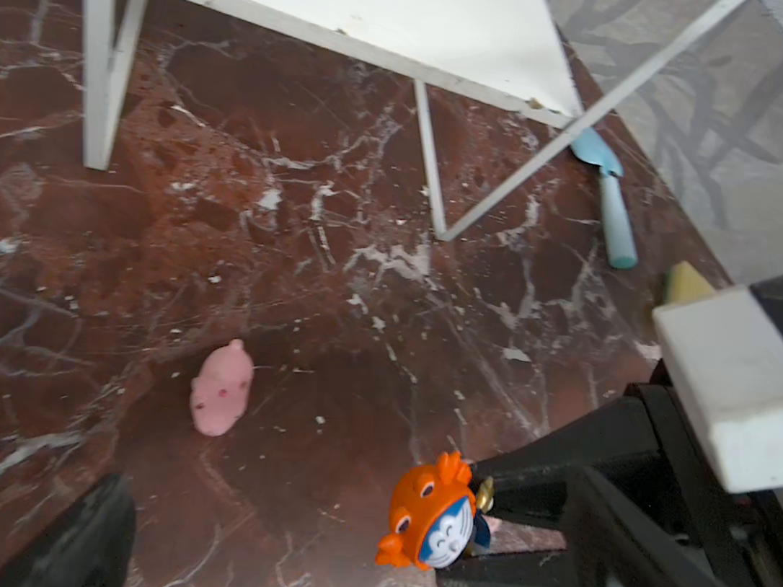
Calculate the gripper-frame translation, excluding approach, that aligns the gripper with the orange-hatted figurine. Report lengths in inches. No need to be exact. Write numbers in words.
One inch to the right / two inches down.
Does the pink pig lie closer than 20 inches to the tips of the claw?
Yes.
